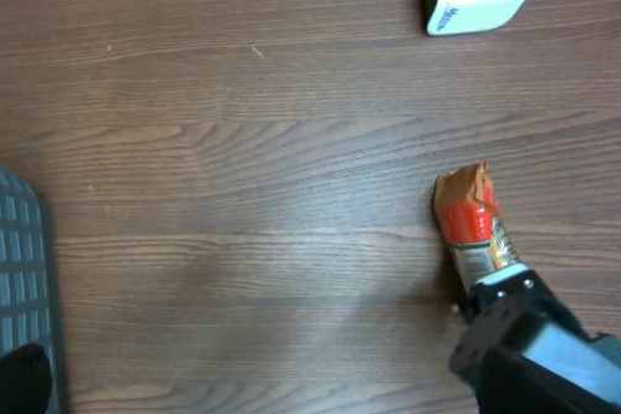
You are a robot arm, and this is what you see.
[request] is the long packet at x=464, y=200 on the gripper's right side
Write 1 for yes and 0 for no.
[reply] 1
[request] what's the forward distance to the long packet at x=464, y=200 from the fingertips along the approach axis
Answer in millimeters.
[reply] About 281mm along the axis.
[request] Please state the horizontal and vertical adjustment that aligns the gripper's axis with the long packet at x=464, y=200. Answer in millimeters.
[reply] You'd move 196mm right and 74mm down.
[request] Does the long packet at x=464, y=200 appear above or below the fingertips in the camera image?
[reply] The long packet at x=464, y=200 appears above the fingertips in the camera image.
